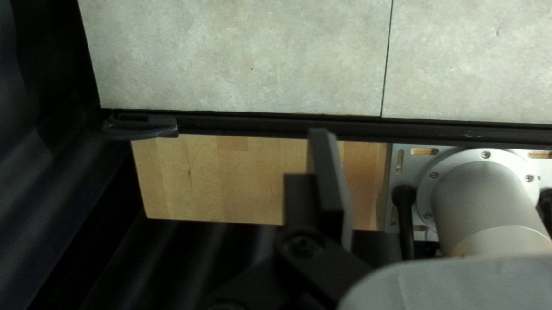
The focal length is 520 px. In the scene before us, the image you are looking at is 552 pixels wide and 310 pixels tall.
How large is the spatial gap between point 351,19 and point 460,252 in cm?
22.8

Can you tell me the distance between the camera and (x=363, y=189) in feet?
1.915

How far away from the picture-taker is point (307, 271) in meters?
0.098

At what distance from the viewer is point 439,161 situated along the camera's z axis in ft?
1.777

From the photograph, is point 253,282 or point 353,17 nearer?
point 253,282

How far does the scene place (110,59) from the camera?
531 millimetres

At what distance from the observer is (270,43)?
0.505 m

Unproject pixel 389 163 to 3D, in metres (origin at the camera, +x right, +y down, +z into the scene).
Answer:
(0.121, 0.009, 0.559)

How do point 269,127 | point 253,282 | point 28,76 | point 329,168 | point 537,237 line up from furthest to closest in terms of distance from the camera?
point 28,76
point 269,127
point 537,237
point 329,168
point 253,282

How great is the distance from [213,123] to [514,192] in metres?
0.299

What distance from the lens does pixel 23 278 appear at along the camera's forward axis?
30.32 inches

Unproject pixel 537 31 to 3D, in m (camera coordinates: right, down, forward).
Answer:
(0.234, -0.111, 0.473)

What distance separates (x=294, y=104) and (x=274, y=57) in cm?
5.3

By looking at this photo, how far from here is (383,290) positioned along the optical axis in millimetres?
78

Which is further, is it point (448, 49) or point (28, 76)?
point (28, 76)

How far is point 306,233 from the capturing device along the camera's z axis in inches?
4.28

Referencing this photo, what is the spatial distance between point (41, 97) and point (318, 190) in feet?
2.303

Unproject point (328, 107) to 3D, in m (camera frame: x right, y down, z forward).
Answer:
(0.054, -0.048, 0.535)

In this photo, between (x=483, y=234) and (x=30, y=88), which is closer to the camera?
(x=483, y=234)

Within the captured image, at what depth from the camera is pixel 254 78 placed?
0.526m

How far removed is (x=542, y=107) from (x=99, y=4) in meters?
0.442

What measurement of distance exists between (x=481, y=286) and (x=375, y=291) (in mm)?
15

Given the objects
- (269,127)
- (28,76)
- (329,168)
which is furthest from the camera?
(28,76)
